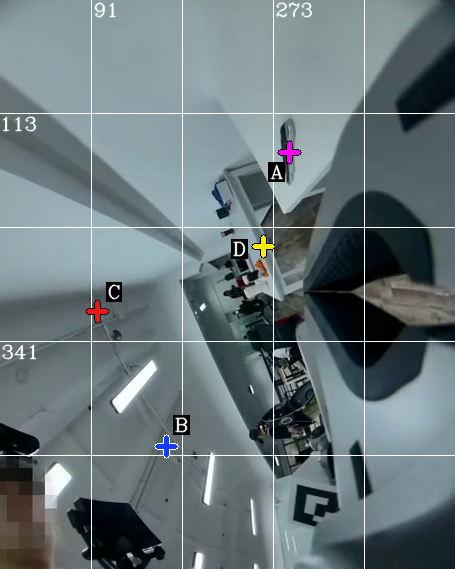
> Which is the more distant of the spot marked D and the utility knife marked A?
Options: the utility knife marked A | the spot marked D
the spot marked D
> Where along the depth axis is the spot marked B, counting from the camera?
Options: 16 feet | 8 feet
8 feet
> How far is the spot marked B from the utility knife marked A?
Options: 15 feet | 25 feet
15 feet
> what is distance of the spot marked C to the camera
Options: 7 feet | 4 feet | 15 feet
7 feet
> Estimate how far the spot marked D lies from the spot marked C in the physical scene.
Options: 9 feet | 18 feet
9 feet
